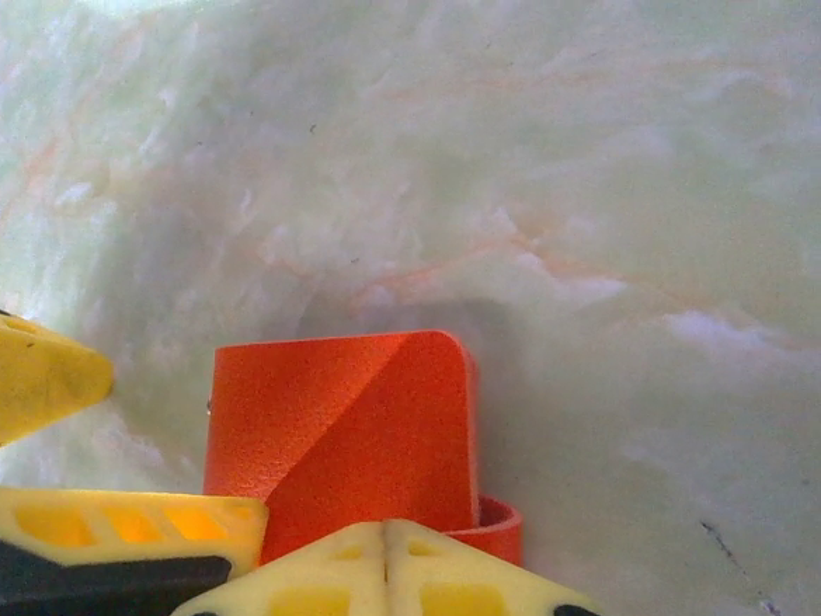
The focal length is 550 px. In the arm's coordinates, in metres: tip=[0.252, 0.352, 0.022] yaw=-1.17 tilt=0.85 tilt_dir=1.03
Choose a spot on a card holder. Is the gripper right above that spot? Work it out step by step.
Card holder: pixel (344, 428)
Where the gripper would land: (440, 537)
Offset right in the picture ~ -0.013 m
Offset up in the picture ~ 0.022 m
Picture right, in the arm's axes = (cos(yaw), sin(yaw)) = (cos(-1.17), sin(-1.17)) = (0.390, -0.921)
Picture up, in the arm's axes = (-sin(yaw), cos(yaw)) = (0.921, 0.390)
Move = offset right * picture right + offset up * picture up = -0.013 * (0.390, -0.921) + 0.022 * (0.921, 0.390) = (0.015, 0.021) m
Target = tip + move = (0.252, 0.352) + (0.015, 0.021) = (0.267, 0.373) m
Length of the move = sqrt(0.015**2 + 0.021**2) = 0.026 m
Lined up (within 0.02 m)? 0.026 >= 0.02, so no
